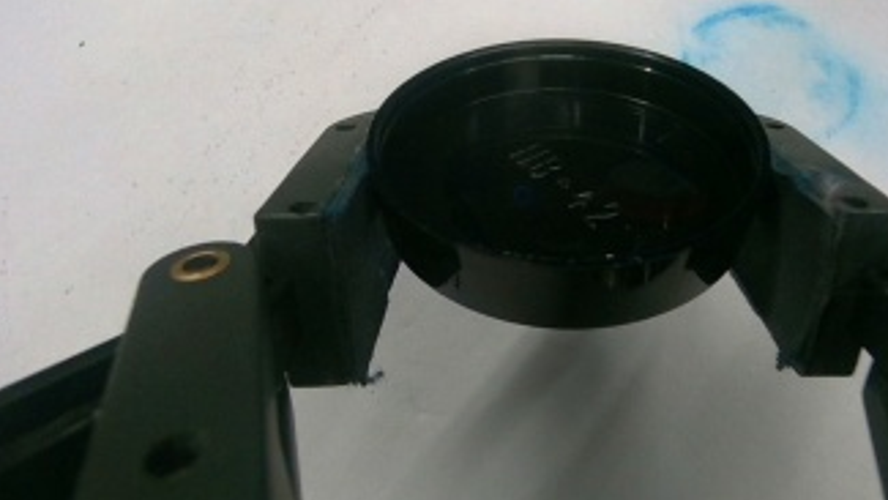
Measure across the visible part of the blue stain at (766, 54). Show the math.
Actual size ~ 4.9 cm
Opposite edges: (708, 14), (859, 118)
Apparent size = sqrt((859 - 708)**2 + (118 - 14)**2) = 183 px
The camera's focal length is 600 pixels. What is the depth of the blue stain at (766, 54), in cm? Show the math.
Distance = focal length * actual size / apparent size = 600 * 4.9 / 183 = 16.1 cm
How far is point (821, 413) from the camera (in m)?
0.12
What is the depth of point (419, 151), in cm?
9.5
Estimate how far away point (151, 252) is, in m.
0.15
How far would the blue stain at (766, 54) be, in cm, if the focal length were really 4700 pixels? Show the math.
Distance = focal length * actual size / apparent size = 4700 * 4.9 / 183 = 125.8 cm
